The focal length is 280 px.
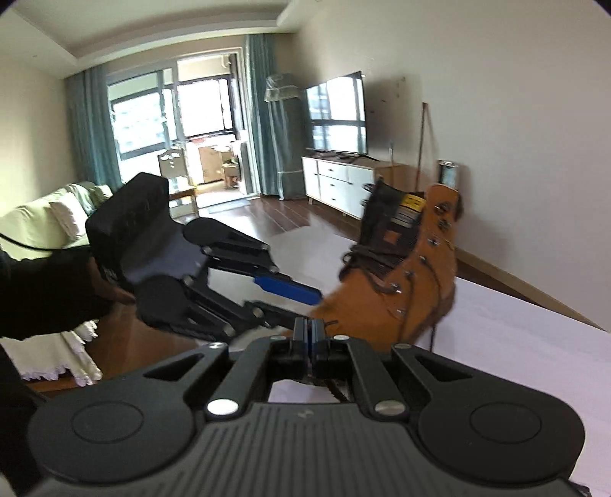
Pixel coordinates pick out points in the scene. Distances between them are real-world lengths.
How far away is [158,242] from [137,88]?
4276 millimetres

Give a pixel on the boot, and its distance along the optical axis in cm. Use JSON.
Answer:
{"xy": [416, 290], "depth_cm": 31.3}

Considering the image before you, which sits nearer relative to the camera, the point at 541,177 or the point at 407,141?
the point at 541,177

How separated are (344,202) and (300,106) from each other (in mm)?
1650

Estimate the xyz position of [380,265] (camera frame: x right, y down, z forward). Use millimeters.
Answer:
(88, 7, 331)

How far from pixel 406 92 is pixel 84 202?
10.016 feet

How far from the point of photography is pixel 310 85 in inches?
120.98

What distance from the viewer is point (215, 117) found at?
414.8cm

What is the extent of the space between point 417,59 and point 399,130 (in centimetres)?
62.1

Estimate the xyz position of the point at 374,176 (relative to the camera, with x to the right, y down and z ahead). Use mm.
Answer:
(507, -627, 2040)

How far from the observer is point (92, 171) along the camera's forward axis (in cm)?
277.3

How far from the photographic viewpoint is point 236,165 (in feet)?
14.557

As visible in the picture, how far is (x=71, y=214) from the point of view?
5.847 feet

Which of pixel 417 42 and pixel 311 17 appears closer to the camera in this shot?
pixel 417 42

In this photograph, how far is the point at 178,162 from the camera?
10.736 feet

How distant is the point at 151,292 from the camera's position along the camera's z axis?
0.683 feet

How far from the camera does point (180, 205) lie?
3.732 meters

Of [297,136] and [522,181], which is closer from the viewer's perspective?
[522,181]
